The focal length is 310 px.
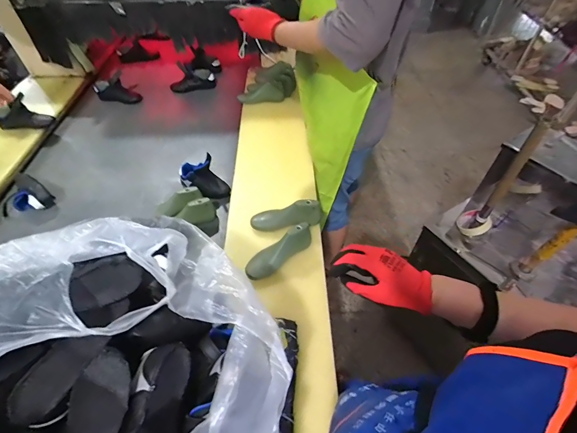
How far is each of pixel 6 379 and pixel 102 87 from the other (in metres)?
1.350

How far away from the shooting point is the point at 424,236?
99.7 centimetres

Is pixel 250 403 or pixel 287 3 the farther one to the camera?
pixel 287 3

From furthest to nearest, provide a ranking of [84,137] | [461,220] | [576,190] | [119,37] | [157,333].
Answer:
[119,37]
[84,137]
[461,220]
[576,190]
[157,333]

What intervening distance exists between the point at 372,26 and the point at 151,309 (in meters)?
0.697

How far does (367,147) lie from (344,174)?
0.127m

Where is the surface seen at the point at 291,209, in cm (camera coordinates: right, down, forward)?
(0.7, -2.0, 85.5)

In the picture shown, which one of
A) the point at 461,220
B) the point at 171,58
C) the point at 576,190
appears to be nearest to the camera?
the point at 576,190

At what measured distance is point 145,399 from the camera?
0.418 meters

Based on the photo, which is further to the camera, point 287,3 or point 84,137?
point 84,137

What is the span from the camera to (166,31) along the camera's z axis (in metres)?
1.309

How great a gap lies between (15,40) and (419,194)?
2178mm

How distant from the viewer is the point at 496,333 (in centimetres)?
42.3

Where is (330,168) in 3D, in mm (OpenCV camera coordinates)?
(144, -163, 1057)

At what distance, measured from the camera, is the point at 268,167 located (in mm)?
1085

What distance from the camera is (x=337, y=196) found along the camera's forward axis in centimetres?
117.8

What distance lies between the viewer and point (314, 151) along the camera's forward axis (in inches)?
40.55

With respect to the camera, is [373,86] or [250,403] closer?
[250,403]

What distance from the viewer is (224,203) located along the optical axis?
40.31 inches

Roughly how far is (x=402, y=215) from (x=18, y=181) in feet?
6.028

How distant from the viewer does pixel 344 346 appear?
55.21 inches

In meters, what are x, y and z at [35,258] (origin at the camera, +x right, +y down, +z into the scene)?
(-0.339, 0.056, 0.417)

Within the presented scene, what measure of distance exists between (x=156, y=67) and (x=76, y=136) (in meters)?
0.484
